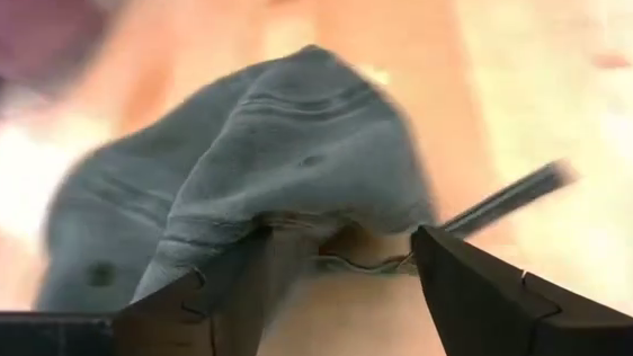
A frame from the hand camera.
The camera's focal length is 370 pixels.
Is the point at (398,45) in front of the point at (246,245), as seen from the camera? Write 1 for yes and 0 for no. 0
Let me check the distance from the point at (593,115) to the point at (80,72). 45.6 cm
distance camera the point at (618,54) 19.3 cm
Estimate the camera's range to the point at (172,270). 10.2 cm
